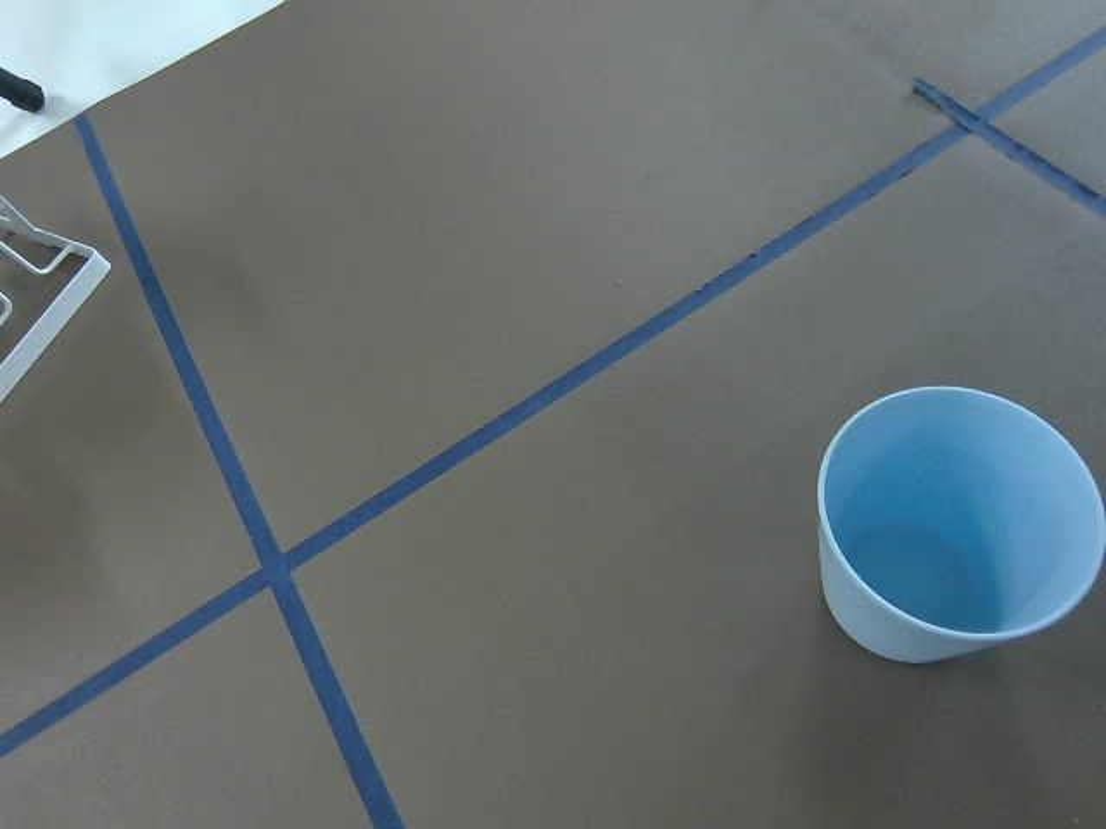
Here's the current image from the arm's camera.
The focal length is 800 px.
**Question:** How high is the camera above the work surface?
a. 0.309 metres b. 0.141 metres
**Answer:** a

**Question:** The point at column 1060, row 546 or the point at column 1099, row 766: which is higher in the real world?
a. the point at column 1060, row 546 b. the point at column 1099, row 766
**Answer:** a

